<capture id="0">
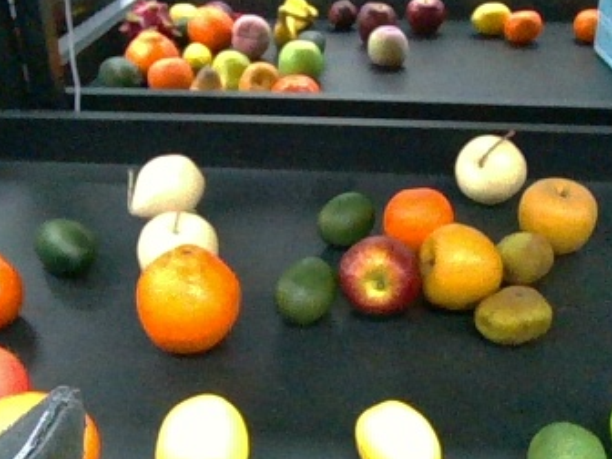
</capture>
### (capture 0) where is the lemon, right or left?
left

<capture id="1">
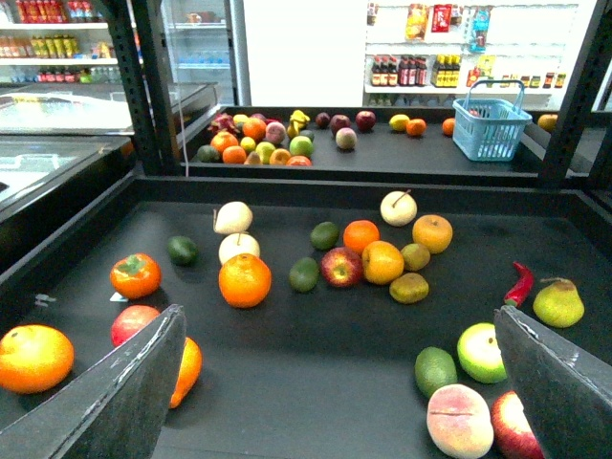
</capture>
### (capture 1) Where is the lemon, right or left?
right

